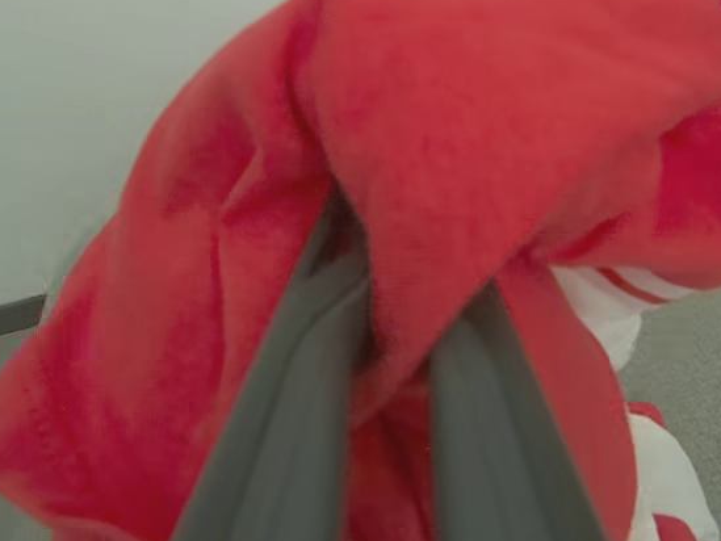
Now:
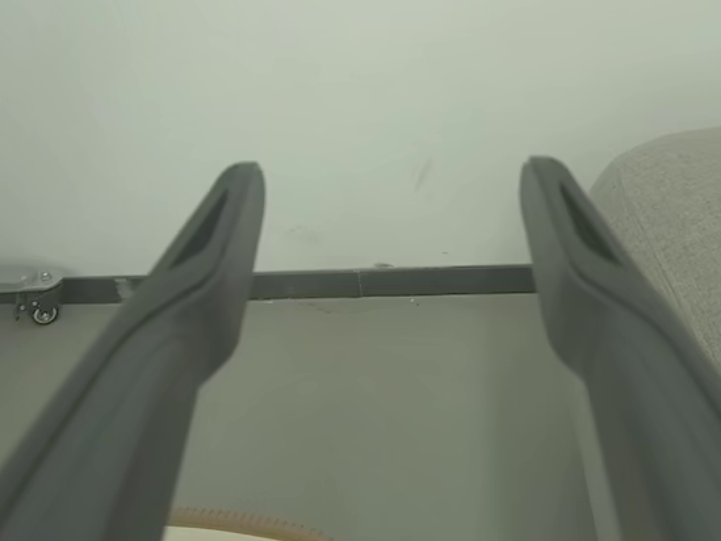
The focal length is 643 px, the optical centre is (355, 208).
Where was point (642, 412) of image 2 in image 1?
on the gripper
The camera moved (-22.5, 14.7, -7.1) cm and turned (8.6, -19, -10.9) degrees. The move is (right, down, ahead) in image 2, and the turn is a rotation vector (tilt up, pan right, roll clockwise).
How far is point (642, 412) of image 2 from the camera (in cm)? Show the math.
Match in image 1: it moves with the camera, so can't triangulate
Depth by eye ≈ 6.9 cm
